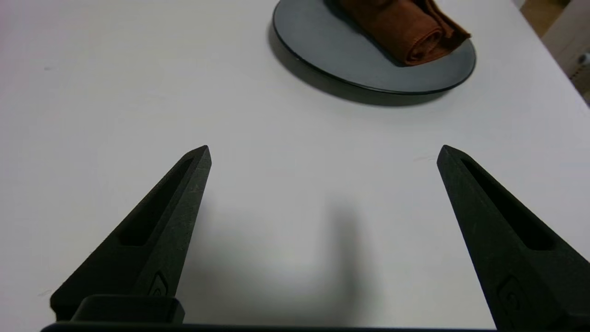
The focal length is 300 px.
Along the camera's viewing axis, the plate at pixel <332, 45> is 341mm out.
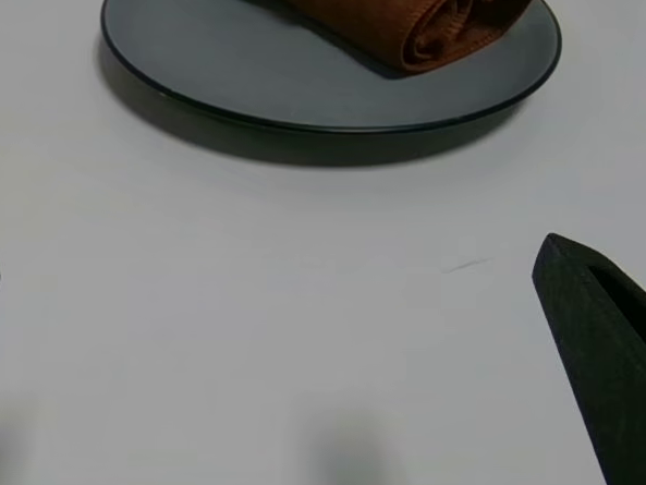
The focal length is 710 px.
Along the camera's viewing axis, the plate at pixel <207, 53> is 369mm out.
